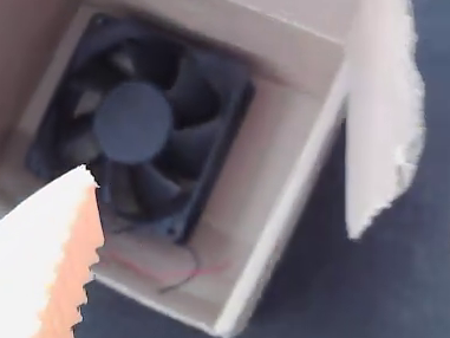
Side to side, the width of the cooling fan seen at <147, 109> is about 9.4 cm.
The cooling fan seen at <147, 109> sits 32.0 cm from the camera.
